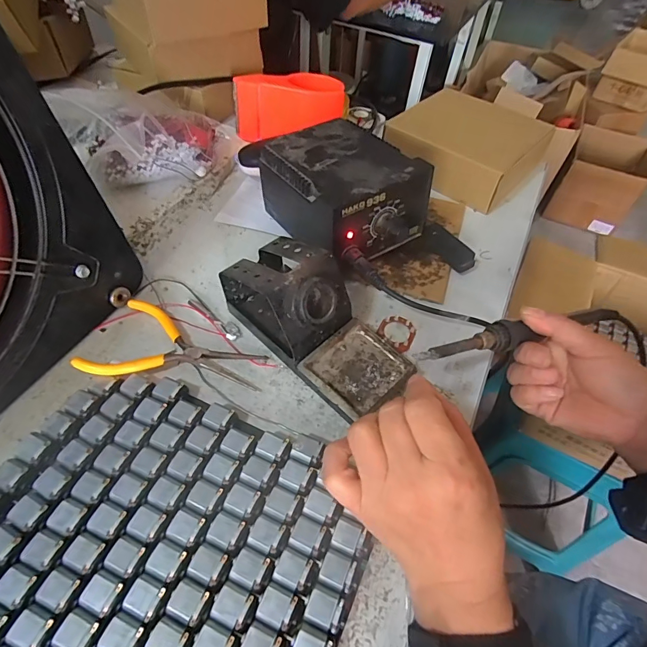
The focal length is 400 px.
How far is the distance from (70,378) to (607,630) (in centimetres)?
49.6

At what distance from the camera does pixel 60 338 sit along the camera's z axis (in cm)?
33.1

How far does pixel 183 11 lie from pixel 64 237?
0.335 meters

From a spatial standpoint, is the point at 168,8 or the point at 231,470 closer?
the point at 231,470

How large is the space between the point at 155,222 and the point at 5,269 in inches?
7.43

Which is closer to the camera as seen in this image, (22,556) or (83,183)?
(22,556)

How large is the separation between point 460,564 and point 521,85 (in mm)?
1907

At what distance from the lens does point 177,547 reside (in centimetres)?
24.4

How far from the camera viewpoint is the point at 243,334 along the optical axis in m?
0.358

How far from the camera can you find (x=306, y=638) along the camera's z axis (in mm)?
218

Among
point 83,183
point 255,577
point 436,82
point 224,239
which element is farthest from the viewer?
point 436,82

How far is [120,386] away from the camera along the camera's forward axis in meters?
0.309

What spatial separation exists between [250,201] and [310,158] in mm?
117

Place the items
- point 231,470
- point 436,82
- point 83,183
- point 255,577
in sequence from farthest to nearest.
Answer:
1. point 436,82
2. point 83,183
3. point 231,470
4. point 255,577

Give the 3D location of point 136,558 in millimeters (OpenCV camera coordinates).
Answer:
(-111, 139, 239)

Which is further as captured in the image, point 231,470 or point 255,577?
point 231,470

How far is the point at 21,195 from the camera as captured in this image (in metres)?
0.277

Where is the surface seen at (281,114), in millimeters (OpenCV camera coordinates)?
(-54, -268, 517)

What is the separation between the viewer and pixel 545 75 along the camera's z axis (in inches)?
62.34

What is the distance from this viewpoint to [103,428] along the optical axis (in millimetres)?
287

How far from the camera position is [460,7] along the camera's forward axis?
116.2 cm

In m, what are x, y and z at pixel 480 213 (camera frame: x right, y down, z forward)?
(0.187, -0.130, 0.479)

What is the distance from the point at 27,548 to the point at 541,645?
0.401 meters
